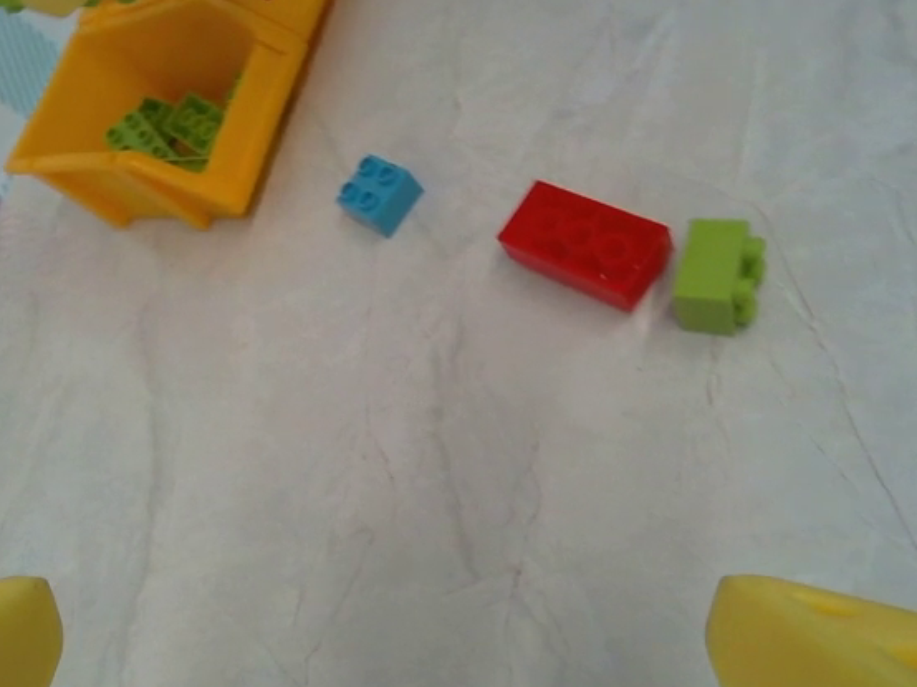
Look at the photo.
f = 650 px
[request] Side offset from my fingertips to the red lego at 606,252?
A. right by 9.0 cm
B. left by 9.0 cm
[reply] A
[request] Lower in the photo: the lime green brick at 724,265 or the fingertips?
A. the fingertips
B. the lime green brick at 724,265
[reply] A
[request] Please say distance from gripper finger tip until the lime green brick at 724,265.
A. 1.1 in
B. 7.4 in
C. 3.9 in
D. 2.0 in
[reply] B
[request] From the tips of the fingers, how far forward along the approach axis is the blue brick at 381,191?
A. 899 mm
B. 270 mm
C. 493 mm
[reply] B
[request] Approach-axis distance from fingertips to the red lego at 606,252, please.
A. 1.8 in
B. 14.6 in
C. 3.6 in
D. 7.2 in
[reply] D
